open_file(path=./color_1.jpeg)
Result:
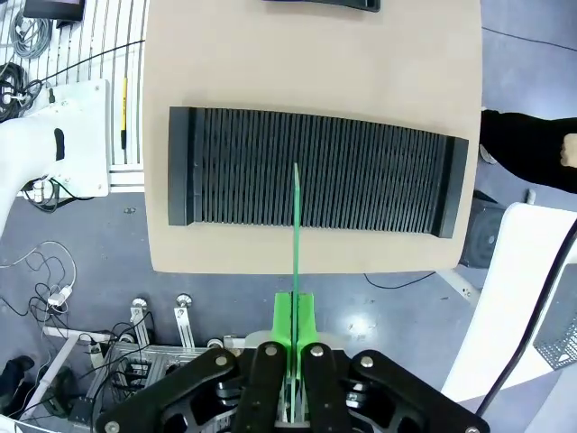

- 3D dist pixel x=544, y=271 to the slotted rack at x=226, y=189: 0.82 m
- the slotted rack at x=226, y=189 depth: 0.49 m
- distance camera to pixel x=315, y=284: 1.62 m
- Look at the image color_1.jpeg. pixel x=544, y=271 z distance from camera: 0.66 m
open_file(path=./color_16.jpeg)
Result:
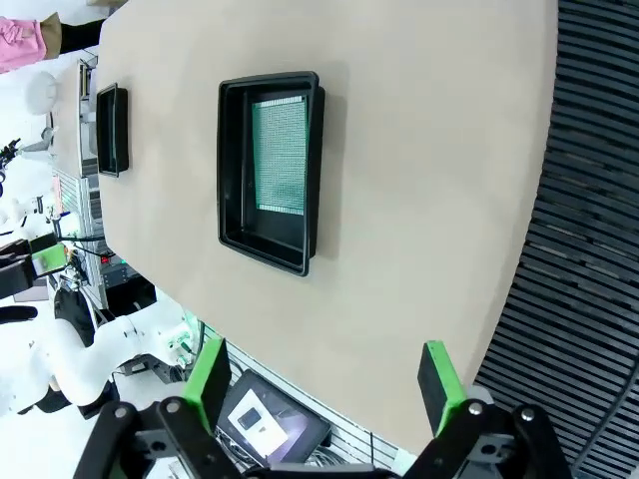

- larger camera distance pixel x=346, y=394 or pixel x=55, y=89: pixel x=55, y=89
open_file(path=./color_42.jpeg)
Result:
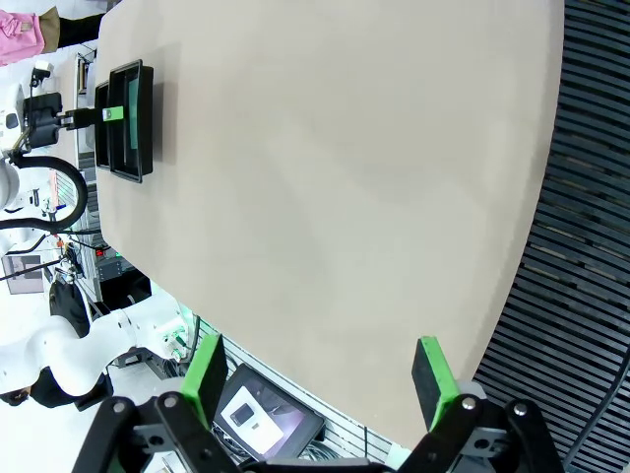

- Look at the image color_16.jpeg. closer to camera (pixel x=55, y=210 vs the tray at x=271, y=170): the tray at x=271, y=170
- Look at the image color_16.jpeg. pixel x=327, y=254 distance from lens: 0.35 m
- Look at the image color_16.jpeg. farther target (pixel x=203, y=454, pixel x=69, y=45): pixel x=69, y=45
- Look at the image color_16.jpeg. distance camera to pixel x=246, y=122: 0.38 m
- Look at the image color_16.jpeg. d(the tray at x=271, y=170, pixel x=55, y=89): 2.02 m
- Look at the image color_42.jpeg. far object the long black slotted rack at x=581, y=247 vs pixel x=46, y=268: pixel x=46, y=268
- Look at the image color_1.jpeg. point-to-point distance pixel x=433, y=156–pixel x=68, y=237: 1.63 m
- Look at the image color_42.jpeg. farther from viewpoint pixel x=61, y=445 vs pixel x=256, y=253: pixel x=61, y=445
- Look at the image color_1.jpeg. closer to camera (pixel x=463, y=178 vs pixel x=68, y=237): pixel x=463, y=178
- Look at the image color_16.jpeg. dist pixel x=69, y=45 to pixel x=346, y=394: 2.90 m
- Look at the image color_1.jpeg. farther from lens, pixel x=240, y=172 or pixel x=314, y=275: pixel x=314, y=275
